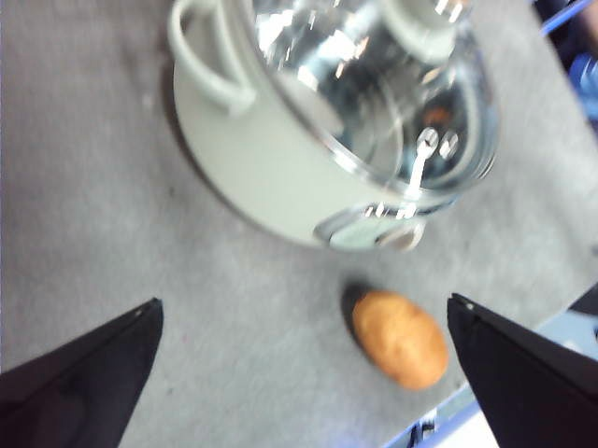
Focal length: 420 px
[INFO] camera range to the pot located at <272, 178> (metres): 0.279
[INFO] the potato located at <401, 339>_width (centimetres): 6.5
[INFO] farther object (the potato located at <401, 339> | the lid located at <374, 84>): lid
